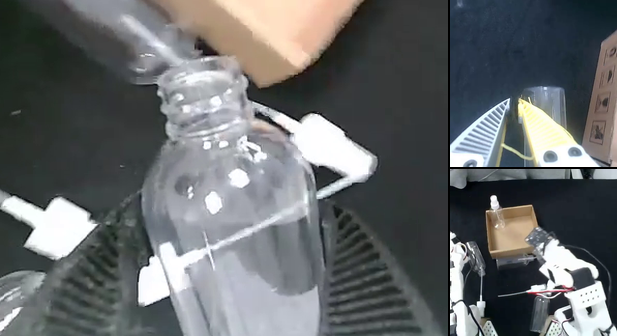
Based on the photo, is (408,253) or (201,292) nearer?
(201,292)

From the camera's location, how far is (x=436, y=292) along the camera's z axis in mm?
274

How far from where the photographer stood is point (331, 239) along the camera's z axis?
11.5 cm

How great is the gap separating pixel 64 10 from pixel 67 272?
0.156 meters

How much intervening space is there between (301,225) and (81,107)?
6.10 inches

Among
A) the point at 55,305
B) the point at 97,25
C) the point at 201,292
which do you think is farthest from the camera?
the point at 97,25

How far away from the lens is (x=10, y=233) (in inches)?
8.88

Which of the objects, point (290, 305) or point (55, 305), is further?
point (290, 305)

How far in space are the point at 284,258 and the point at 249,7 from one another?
0.582 feet

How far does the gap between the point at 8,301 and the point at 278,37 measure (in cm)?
16.4

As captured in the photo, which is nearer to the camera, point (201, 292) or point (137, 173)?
point (201, 292)

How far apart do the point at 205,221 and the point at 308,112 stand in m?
0.162

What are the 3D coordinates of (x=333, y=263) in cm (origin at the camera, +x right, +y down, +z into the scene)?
(2.5, 2.1, 10.7)

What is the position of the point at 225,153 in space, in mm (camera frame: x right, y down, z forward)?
(0, -4, 112)

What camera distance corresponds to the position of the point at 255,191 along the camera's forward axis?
11.1 cm

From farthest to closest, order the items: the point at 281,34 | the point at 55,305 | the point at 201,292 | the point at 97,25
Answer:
the point at 281,34
the point at 97,25
the point at 201,292
the point at 55,305

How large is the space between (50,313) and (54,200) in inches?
5.65

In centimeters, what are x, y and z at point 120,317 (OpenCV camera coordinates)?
(-2.1, 3.0, 9.7)

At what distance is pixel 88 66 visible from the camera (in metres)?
0.234

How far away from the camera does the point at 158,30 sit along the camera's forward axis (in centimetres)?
21.9

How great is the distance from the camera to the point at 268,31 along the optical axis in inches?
7.92

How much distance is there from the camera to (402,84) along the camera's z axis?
273 millimetres

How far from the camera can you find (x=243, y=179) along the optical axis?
0.111m
